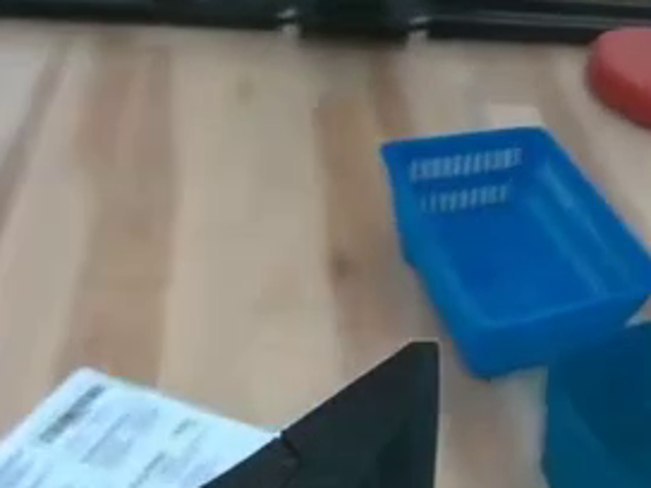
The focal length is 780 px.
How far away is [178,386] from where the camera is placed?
15.85 inches

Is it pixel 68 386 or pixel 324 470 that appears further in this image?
pixel 68 386

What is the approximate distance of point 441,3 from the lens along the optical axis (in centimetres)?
70.4

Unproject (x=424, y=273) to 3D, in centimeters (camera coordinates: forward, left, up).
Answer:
(44.1, -5.7, -1.7)

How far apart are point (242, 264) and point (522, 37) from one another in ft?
1.236

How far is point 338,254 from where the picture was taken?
1.563ft

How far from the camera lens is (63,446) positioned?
331 millimetres

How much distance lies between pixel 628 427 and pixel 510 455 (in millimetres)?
66

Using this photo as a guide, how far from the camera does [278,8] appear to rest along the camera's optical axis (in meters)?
0.670

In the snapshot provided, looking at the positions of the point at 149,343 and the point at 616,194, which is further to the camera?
the point at 616,194

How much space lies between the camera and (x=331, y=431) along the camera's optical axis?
7.8 cm

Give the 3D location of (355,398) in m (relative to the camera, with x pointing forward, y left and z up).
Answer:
(0.086, -0.004, -0.017)

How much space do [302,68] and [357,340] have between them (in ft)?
0.938

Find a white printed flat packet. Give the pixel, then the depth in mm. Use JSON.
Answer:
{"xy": [104, 450], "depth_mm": 332}

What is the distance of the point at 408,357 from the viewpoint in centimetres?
10.0

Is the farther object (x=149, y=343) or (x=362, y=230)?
(x=362, y=230)

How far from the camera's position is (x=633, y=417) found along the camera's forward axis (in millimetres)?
382

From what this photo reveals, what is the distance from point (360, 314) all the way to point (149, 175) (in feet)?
0.573
